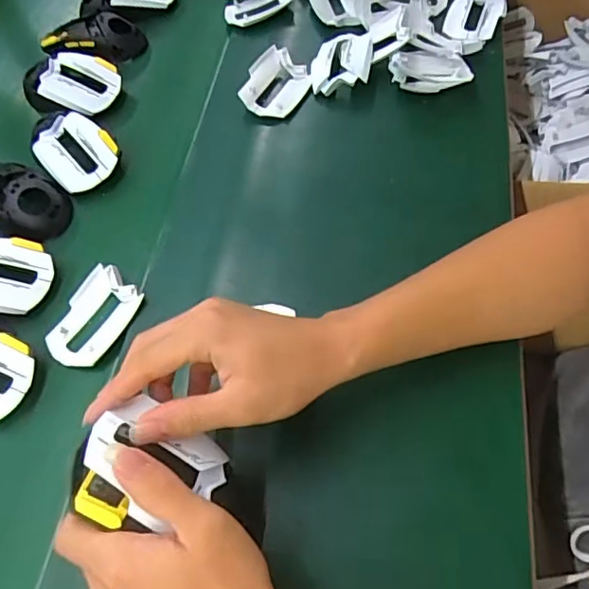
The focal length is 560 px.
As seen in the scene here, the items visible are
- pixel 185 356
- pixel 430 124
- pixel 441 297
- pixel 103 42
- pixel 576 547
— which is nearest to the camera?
pixel 185 356

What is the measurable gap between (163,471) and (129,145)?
14.52 inches

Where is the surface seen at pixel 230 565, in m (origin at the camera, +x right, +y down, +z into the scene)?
(-0.032, 0.135, 0.295)

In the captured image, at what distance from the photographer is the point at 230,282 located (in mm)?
460

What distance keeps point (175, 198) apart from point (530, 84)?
0.486m

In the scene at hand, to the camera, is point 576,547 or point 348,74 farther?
point 348,74

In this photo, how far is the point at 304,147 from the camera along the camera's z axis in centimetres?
50.9

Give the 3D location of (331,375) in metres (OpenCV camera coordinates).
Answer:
(0.022, 0.047, 0.337)

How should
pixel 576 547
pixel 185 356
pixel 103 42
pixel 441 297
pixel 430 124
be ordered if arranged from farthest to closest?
pixel 103 42 → pixel 430 124 → pixel 576 547 → pixel 441 297 → pixel 185 356

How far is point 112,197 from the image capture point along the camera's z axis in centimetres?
52.7

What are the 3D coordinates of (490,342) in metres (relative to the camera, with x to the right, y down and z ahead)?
(0.138, 0.033, 0.395)

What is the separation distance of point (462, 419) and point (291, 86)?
0.359 metres

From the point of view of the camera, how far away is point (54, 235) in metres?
0.513

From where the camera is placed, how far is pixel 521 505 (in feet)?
1.217

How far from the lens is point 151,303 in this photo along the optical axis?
46.4 cm

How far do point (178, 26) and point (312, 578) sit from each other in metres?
0.587

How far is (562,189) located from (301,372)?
35.2 centimetres

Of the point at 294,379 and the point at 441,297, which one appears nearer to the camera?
the point at 294,379

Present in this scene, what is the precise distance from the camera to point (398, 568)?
366 mm

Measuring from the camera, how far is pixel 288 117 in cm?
54.3

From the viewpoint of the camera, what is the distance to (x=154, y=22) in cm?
63.6

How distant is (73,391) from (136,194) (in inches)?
7.42
